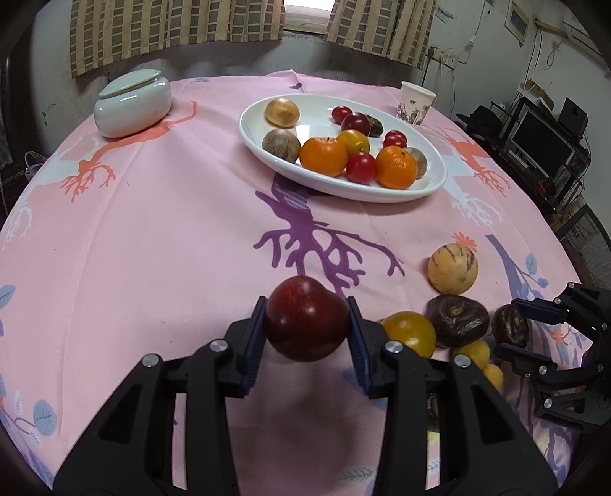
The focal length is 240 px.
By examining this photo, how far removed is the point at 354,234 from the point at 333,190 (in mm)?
39

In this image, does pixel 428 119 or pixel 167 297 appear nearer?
pixel 167 297

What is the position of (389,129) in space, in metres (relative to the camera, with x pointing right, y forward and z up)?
(0.130, 0.320, 0.175)

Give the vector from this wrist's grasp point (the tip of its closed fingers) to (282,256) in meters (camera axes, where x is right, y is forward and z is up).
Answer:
(-0.016, 0.032, 0.025)

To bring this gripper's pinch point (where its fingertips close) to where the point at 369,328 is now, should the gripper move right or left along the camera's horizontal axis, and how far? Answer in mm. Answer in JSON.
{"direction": "right", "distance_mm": 27}

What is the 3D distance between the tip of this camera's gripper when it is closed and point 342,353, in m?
0.039

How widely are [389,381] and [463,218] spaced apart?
24.4 centimetres

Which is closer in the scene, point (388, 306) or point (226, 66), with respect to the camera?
point (388, 306)

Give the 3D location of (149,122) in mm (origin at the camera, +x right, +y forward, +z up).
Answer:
(-233, 258, 178)

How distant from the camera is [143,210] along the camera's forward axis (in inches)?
6.61

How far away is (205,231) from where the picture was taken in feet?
0.546

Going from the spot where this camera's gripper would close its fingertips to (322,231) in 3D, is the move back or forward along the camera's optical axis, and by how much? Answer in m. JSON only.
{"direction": "forward", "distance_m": 0.040}

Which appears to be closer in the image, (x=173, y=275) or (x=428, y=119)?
(x=173, y=275)

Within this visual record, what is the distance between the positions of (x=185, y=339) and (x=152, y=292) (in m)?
0.040

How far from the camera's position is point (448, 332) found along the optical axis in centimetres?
12.0

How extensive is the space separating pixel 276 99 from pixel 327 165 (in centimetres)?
14.9

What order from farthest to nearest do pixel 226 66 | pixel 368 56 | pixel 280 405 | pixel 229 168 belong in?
1. pixel 368 56
2. pixel 226 66
3. pixel 229 168
4. pixel 280 405

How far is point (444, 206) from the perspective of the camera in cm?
23.8

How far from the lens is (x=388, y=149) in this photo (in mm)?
210

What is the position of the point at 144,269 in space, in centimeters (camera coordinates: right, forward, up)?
(-11.5, 13.8, -1.9)

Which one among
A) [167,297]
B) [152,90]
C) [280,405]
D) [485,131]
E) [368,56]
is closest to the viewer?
[280,405]

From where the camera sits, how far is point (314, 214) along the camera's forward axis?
194mm

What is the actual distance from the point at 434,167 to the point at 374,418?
0.272m

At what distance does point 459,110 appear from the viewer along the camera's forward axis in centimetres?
101.6

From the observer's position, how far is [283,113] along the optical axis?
0.865 feet

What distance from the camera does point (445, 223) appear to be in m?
0.218

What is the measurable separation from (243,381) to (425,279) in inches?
6.09
